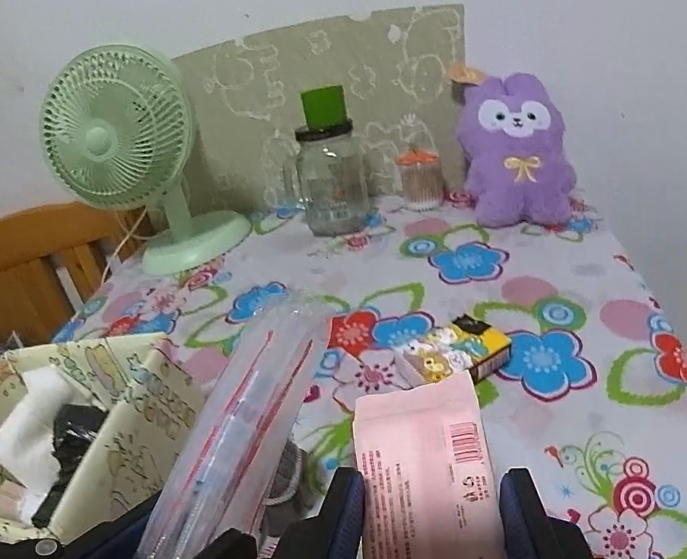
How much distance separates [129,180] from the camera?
52.9 cm

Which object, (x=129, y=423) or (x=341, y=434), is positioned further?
(x=341, y=434)

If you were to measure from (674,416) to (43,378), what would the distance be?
0.448 metres

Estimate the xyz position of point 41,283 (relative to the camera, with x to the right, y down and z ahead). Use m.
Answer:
(-0.678, -0.025, 0.891)

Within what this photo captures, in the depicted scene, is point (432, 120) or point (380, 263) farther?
point (432, 120)

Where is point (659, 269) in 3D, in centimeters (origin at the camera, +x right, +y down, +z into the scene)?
(53.1, -3.8, 67.2)

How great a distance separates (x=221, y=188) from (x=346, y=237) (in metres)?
0.285

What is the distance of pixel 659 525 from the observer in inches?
7.41

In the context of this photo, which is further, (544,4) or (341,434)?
(544,4)

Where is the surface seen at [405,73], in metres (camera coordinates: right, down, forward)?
(0.076, -0.296, 0.622)

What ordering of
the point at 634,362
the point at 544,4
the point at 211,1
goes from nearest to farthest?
1. the point at 634,362
2. the point at 544,4
3. the point at 211,1

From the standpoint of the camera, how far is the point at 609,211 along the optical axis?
64.9 cm

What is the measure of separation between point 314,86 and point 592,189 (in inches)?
17.47

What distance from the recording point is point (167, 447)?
255 mm

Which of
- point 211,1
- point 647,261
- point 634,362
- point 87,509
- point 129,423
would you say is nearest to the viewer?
point 87,509

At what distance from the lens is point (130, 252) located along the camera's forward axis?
0.797 metres

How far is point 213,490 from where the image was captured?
11.9cm

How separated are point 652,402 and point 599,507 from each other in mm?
102

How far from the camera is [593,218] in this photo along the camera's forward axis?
533 mm

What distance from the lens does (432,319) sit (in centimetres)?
40.3

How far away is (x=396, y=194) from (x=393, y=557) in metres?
0.640

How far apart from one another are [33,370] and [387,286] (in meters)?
0.333

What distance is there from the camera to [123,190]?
0.537m
